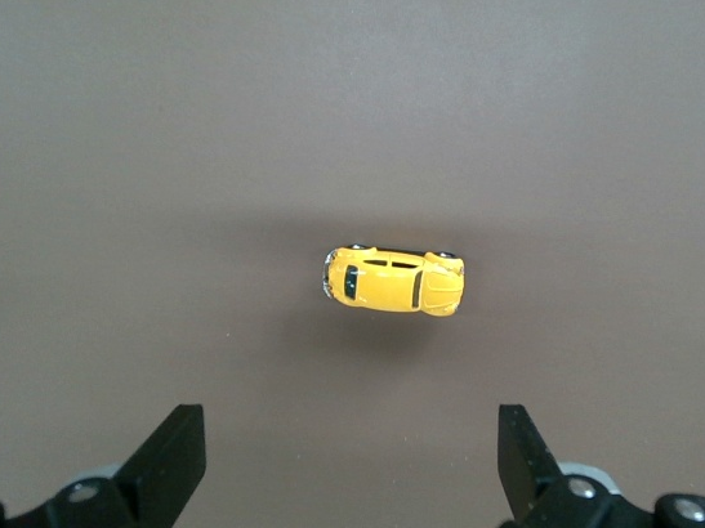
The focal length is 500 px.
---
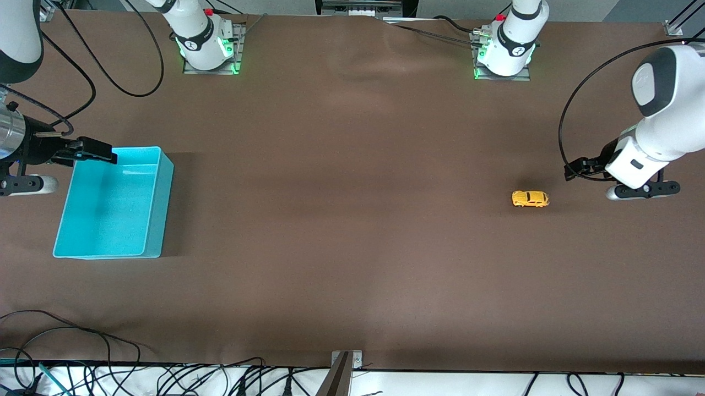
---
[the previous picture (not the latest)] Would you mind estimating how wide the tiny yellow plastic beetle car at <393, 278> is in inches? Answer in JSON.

{"result_in": 1.8}

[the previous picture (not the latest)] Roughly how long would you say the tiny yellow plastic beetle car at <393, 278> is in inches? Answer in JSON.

{"result_in": 4.2}

